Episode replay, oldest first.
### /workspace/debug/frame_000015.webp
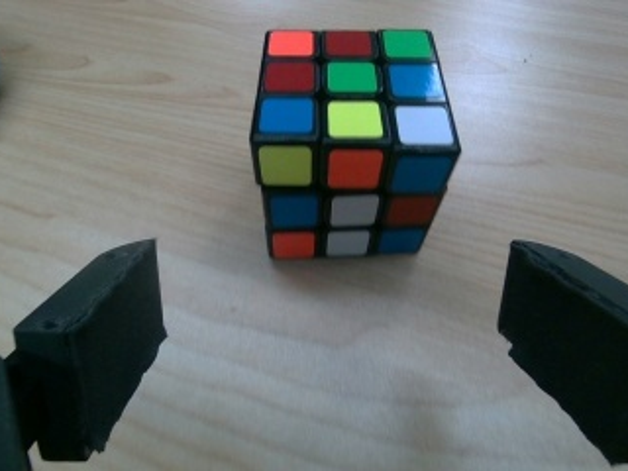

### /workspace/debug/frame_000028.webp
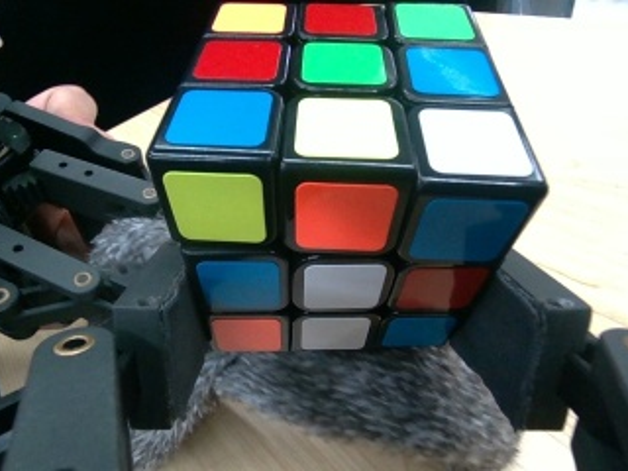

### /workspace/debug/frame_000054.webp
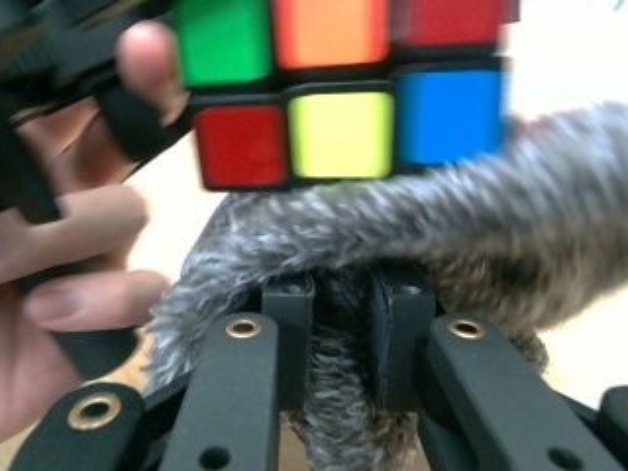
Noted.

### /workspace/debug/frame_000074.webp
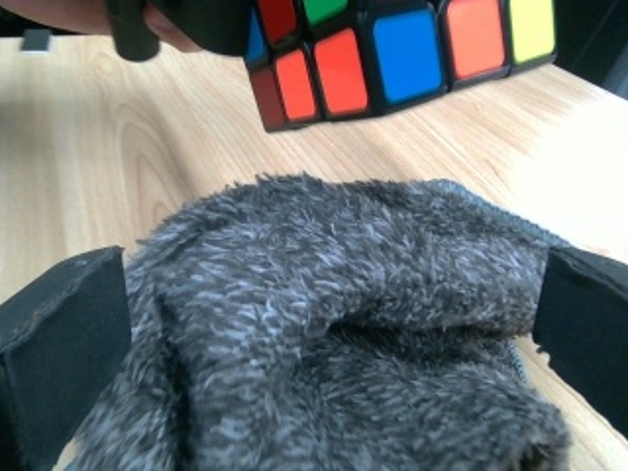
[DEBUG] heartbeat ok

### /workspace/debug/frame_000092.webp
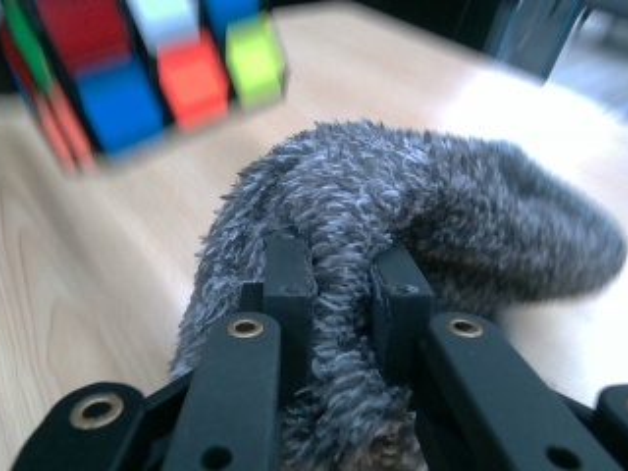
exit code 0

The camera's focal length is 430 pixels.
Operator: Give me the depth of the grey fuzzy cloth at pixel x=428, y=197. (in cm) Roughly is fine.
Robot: 11 centimetres.
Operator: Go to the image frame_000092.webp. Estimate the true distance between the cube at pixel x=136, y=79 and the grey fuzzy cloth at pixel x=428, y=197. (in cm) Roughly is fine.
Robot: 8 centimetres.
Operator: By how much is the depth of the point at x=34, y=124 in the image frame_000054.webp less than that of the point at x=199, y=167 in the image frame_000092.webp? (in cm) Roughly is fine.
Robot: 14 centimetres.
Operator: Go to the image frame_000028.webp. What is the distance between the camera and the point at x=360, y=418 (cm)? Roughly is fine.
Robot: 15 centimetres.
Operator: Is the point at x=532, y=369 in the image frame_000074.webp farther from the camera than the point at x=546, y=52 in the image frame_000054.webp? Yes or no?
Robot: No.
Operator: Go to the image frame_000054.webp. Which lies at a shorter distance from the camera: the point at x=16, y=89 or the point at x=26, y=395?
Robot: The point at x=16, y=89.
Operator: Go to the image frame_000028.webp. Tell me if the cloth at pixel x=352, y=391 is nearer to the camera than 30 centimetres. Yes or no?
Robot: Yes.
